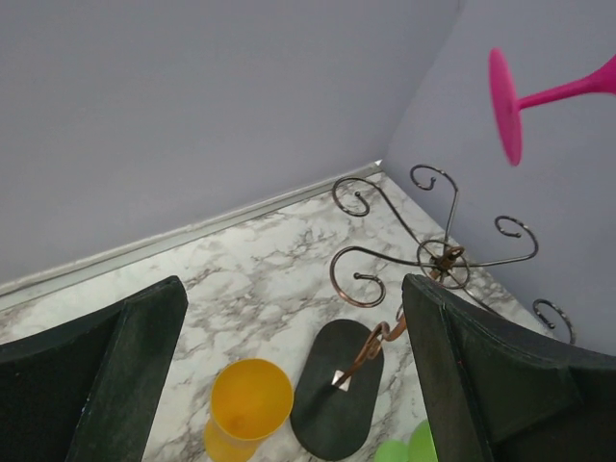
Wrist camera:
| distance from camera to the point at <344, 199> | 87.7 centimeters. |
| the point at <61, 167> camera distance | 47.0 centimeters. |
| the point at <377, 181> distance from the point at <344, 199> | 13.5 centimeters. |
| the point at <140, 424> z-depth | 10.8 centimeters. |
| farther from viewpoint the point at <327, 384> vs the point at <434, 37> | The point at <434, 37>. |
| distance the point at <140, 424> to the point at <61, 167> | 47.0 centimeters. |
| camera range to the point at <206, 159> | 61.9 centimeters. |
